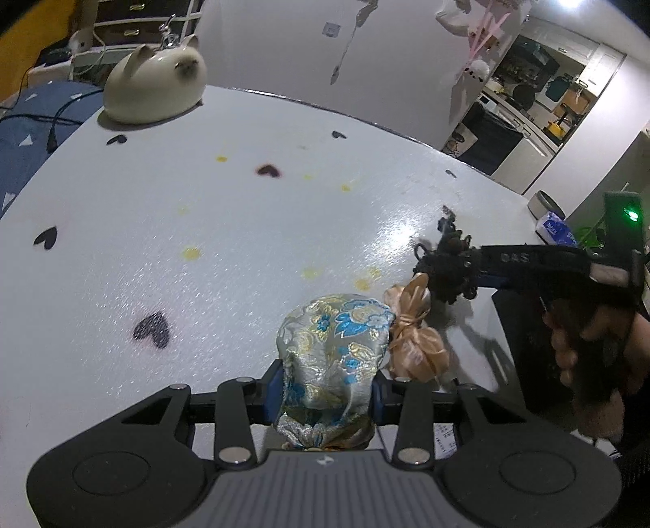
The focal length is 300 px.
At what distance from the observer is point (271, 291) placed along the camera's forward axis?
256 mm

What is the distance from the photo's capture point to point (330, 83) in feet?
3.147

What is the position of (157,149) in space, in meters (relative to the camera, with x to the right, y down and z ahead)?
(-0.210, -0.186, 0.307)

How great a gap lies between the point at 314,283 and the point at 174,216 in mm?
152

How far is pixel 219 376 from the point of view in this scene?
20.1cm

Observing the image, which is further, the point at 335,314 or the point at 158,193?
the point at 158,193

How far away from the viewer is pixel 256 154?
360 mm

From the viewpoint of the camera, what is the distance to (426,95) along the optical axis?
99.7cm

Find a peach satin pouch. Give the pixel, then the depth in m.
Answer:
(414, 345), 0.237 m

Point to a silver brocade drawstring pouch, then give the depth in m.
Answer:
(334, 345), 0.135 m

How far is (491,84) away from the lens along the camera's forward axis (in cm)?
210.7

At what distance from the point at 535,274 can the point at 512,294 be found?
0.505ft

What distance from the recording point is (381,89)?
0.986m

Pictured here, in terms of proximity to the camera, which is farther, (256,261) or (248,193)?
(248,193)

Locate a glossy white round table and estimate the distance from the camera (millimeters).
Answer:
(202, 227), 267 millimeters

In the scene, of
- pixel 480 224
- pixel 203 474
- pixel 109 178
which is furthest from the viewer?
pixel 480 224

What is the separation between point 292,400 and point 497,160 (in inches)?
67.17

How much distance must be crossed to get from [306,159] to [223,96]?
0.240m

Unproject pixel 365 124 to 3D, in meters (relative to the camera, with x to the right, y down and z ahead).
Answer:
(0.086, -0.356, 0.551)

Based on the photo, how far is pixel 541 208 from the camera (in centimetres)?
63.4
